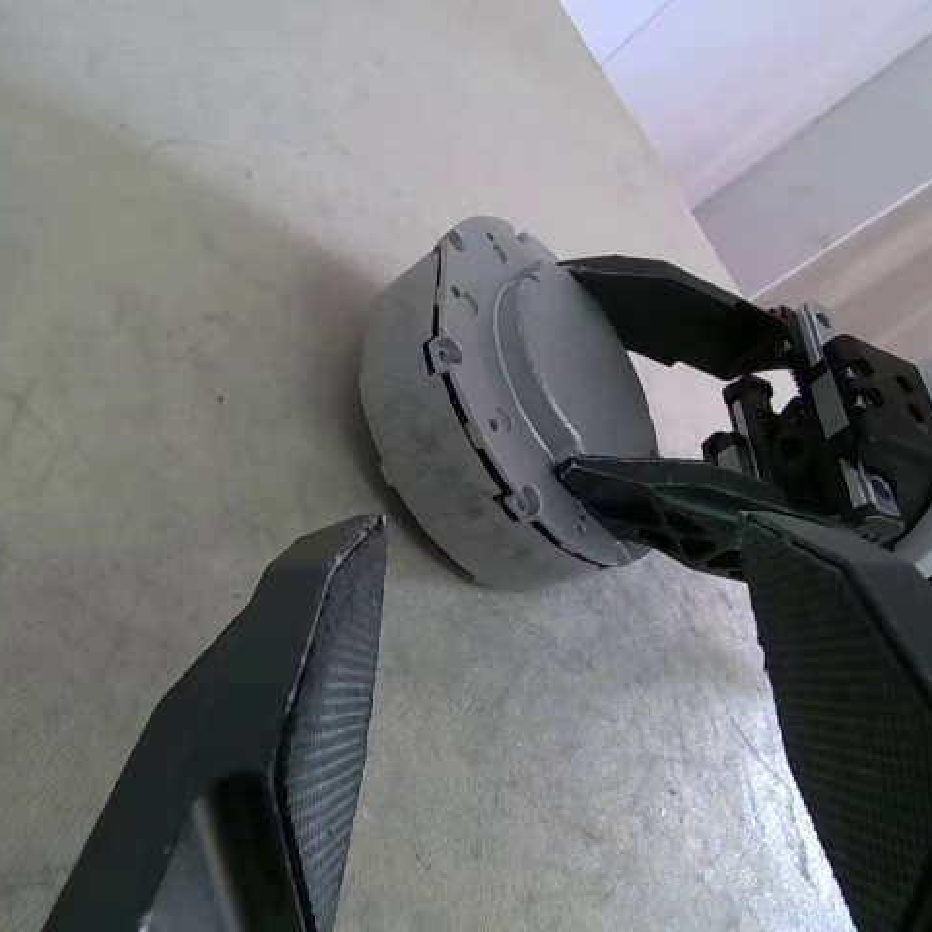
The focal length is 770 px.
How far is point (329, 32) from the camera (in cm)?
28.1
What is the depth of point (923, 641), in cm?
6.6
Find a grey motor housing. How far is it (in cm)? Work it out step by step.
Pixel: (498, 369)
Edge pixels: (454, 227), (555, 582)
Apparent span = sqrt((555 - 454)^2 + (582 - 227)^2) = 369 px
Real span: about 8.7 cm
Distance from the camera = focal length * real span / apparent span = 770 * 8.7 / 369 = 18.2 cm
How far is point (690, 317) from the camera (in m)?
0.21
